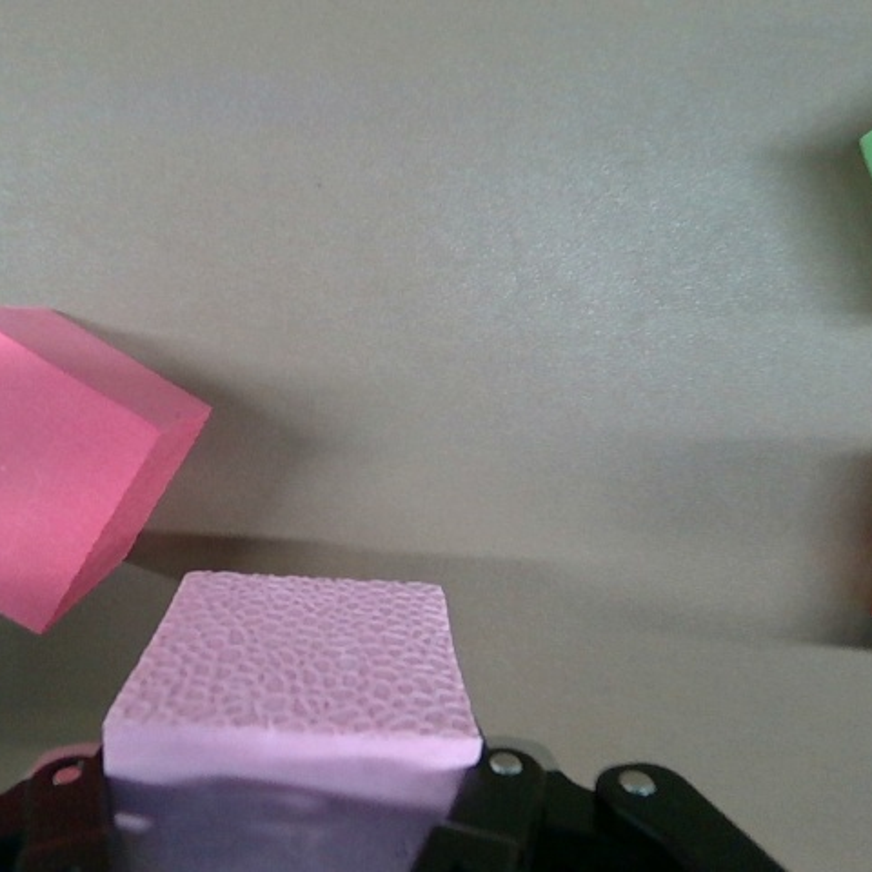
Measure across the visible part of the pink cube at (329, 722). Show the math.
True size: about 6.4 cm
Opposite edges: (106, 722), (475, 722)
Size in the image = 475 - 106 = 369 px
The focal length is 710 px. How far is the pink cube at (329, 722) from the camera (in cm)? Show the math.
Depth = focal length * true size / size in the image = 710 * 6.4 / 369 = 12.3 cm
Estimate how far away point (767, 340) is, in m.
0.22
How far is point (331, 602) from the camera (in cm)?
16.2
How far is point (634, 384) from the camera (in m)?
0.22
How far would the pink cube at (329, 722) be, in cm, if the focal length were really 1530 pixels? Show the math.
Depth = focal length * true size / size in the image = 1530 * 6.4 / 369 = 26.5 cm
